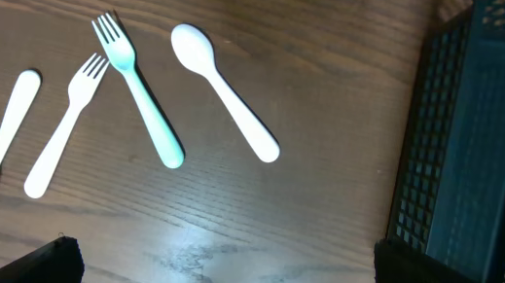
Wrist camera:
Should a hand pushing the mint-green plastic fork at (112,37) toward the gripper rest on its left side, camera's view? Yes
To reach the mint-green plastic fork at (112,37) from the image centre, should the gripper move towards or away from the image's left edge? Towards
